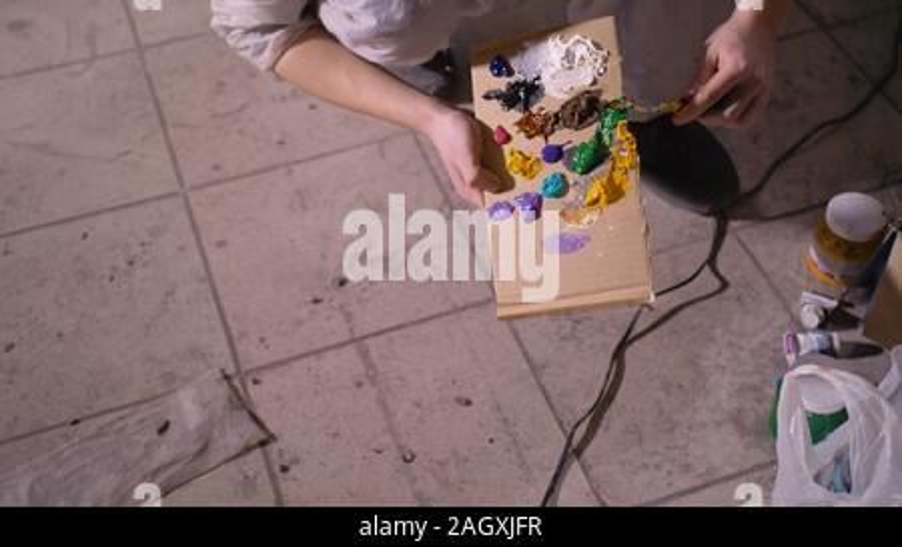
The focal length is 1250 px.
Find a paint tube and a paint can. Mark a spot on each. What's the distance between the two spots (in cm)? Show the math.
Paint tube: pixel (810, 345), depth ~ 179.1 cm
Paint can: pixel (846, 239), depth ~ 181.5 cm
Gap in the image plane ~ 16.4 cm
Depth gap = 181.5 - 179.1 = 2.4 cm
Total distance = sqrt(gap in the image plane**2 + depth gap**2) = sqrt(16.4**2 + 2.4**2) = 16.6 cm
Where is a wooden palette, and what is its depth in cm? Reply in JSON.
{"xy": [616, 223], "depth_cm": 156.2}
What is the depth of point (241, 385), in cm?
186.1
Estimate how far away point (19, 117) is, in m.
2.196
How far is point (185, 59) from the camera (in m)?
2.264
